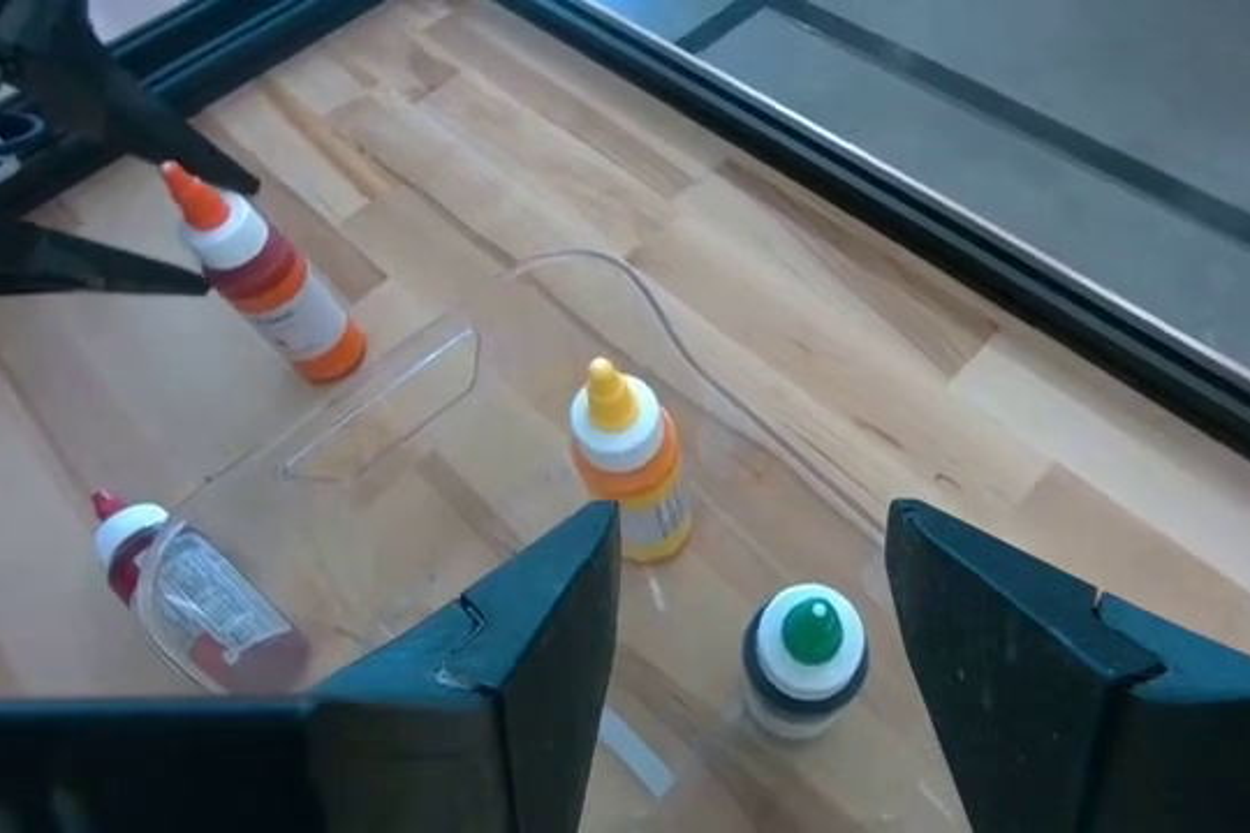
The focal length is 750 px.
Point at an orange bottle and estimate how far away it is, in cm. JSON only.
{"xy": [262, 274], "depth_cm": 29.4}
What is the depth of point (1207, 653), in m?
0.064
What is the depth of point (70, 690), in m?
0.294
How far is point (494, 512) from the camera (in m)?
0.320
